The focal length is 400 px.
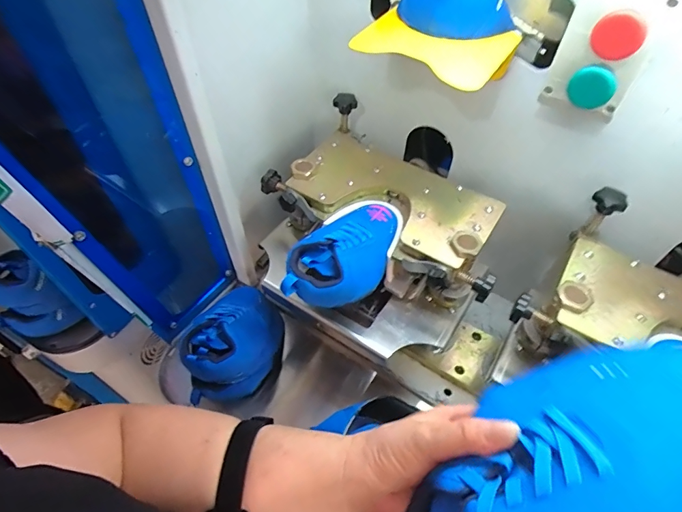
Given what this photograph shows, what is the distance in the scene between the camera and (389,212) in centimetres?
54.5

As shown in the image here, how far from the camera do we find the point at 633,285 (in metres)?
0.47

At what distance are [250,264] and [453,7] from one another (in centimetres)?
48.5

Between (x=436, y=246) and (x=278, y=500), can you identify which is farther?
(x=436, y=246)

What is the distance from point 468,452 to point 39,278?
67.0 centimetres

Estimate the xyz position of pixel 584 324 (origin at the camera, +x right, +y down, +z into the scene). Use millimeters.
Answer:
(264, 74, 436)

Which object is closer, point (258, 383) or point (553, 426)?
point (553, 426)

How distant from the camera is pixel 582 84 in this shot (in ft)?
1.18

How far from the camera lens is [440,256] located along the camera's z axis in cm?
49.5

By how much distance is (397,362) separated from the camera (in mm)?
678

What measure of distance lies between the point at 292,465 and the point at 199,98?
400 millimetres

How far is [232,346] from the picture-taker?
0.54m

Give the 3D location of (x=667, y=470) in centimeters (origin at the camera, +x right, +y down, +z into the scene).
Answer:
(16.6, 10.9, 20.5)

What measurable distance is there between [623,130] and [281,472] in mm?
499

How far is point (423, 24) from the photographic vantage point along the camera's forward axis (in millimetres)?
422

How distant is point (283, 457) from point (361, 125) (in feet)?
1.68

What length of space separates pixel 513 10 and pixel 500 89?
85 millimetres

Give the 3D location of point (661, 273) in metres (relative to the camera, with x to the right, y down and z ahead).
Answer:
(0.381, 0.021, 0.478)

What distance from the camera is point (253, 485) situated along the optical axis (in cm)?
29.7

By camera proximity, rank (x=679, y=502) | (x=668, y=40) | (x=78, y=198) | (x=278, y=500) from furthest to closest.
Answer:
1. (x=78, y=198)
2. (x=668, y=40)
3. (x=278, y=500)
4. (x=679, y=502)

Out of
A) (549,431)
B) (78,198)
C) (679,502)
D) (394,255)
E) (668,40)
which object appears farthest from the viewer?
(78,198)

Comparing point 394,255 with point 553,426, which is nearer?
point 553,426

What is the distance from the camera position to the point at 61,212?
1.327 ft
